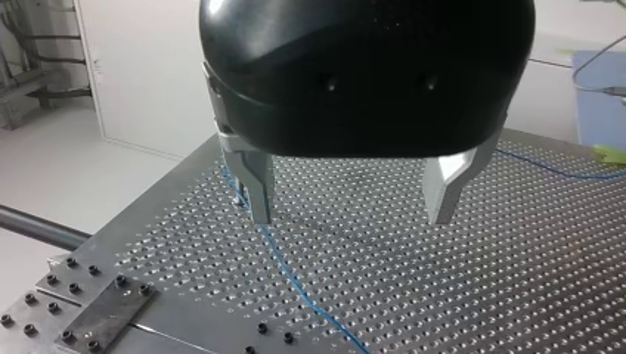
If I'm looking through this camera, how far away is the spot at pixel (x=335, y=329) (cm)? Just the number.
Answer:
48.8
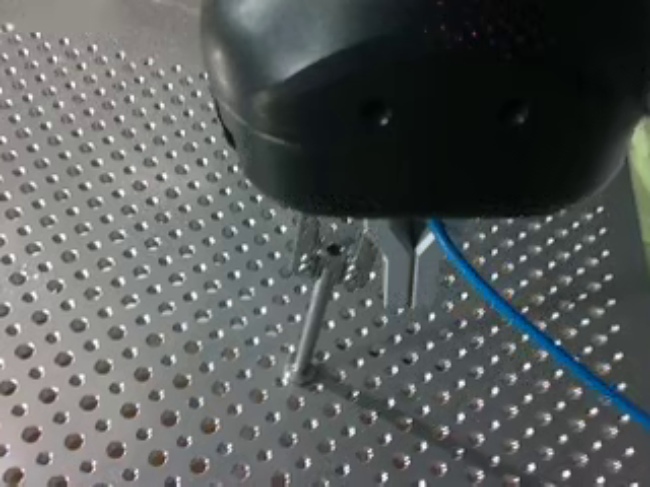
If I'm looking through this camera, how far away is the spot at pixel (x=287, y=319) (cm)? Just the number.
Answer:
35.9
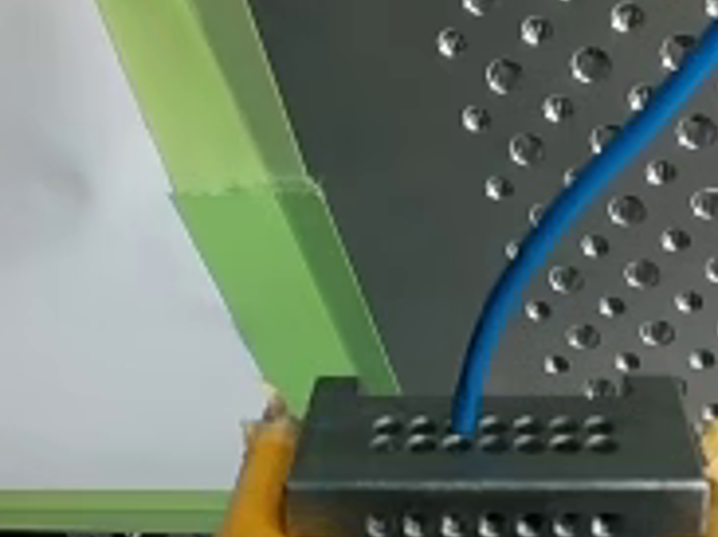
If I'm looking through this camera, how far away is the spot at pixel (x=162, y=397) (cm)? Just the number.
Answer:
39.5
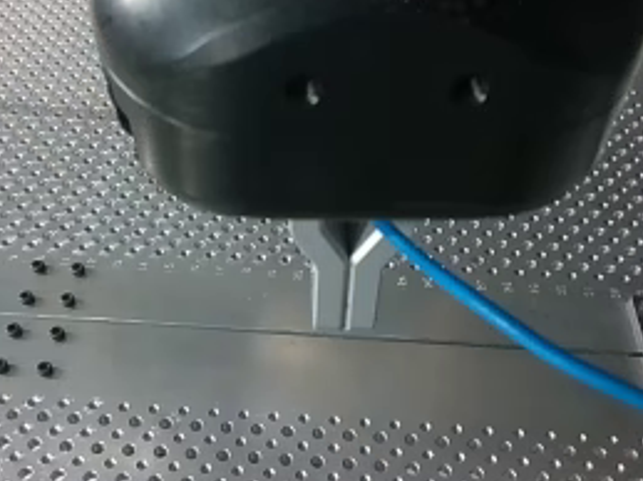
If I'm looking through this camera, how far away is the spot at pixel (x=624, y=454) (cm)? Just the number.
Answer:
48.9
